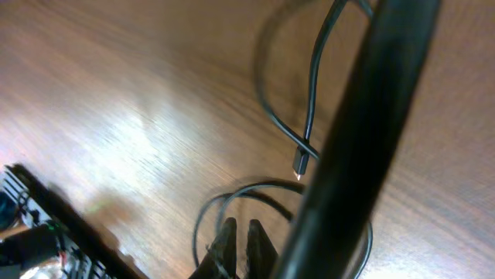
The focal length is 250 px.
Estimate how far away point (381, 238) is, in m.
0.233
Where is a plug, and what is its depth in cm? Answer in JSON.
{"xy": [302, 157], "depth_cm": 25.6}
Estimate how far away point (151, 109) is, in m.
0.339
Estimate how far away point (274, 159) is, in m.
0.270
